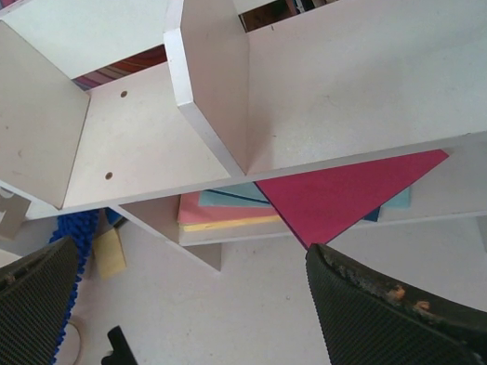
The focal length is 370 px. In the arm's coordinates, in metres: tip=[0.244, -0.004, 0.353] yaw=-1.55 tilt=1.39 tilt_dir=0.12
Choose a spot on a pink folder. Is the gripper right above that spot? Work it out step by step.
Pink folder: pixel (319, 203)
Spot straight below the gripper: (266, 302)
Error right in the image: about 0.029 m
Error up in the image: about 0.115 m
Image right, in the arm's axes = (cos(yaw), sin(yaw)) = (cos(-1.55), sin(-1.55)) = (0.021, -1.000)
Image up, in the arm's axes = (-sin(yaw), cos(yaw)) = (1.000, 0.021)
Move = error right * image right + error up * image up = 0.029 * (0.021, -1.000) + 0.115 * (1.000, 0.021) = (0.116, -0.027) m
Goal = tip + move = (0.244, -0.004) + (0.116, -0.027) = (0.360, -0.031) m
Distance to move = sqrt(0.116^2 + (-0.027)^2) = 0.119 m
Lined up (within 0.02 m)? 0.119 >= 0.02, so no
